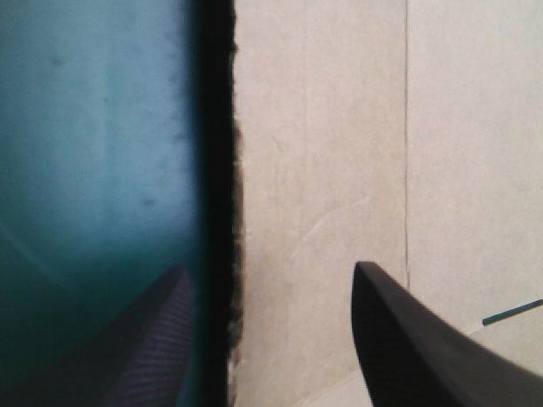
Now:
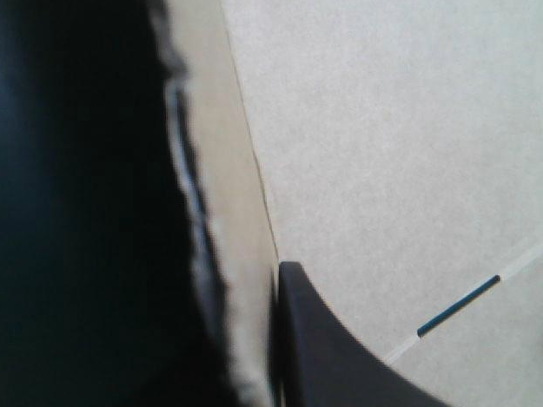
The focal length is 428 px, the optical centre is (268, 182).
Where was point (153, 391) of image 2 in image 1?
on the gripper
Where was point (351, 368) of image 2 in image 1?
on the gripper
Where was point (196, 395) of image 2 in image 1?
on the gripper
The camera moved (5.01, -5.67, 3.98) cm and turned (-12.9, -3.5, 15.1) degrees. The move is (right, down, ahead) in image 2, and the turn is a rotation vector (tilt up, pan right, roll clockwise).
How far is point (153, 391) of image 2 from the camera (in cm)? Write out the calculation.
In image 1: it moves with the camera, so can't triangulate
Depth by eye ≈ 6.3 cm
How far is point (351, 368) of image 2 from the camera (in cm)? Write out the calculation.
In image 1: it moves with the camera, so can't triangulate
Depth by eye ≈ 6.9 cm
